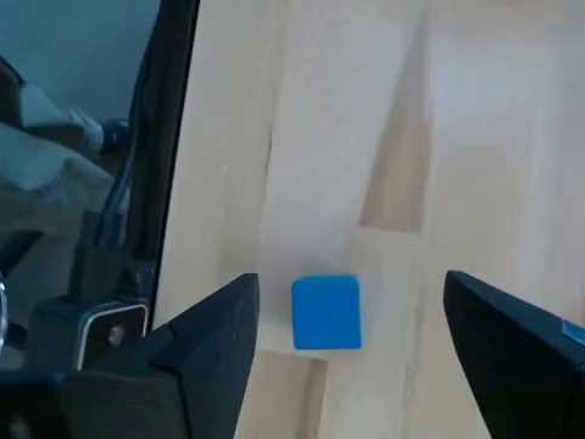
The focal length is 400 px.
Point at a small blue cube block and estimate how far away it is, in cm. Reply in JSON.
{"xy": [326, 294], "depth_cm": 17.5}
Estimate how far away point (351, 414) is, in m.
0.201
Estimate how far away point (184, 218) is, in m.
0.213
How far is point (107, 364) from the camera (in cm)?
6.1
